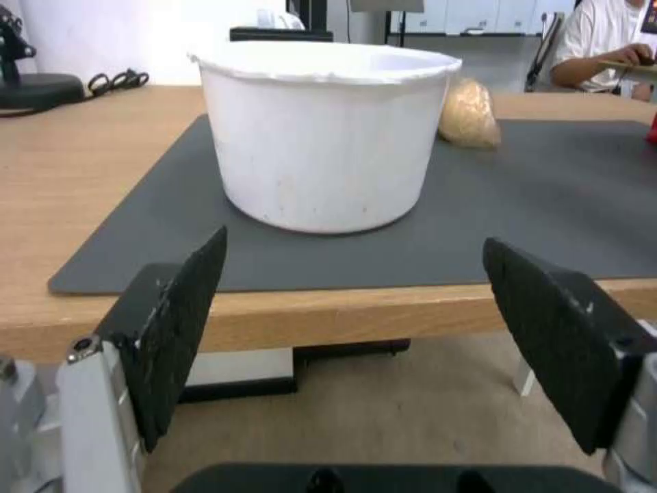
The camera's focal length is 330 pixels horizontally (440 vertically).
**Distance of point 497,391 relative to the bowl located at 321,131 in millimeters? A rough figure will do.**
1235 mm

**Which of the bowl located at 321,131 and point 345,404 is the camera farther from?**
point 345,404

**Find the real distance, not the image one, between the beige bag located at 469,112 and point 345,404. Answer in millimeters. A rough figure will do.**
888 mm

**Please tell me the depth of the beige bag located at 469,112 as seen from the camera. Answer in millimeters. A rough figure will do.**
437 mm

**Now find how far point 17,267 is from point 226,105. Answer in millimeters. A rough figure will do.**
169 mm

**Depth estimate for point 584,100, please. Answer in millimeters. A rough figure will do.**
800 mm

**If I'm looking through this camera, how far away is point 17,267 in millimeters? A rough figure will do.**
231 mm

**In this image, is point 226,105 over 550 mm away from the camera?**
no

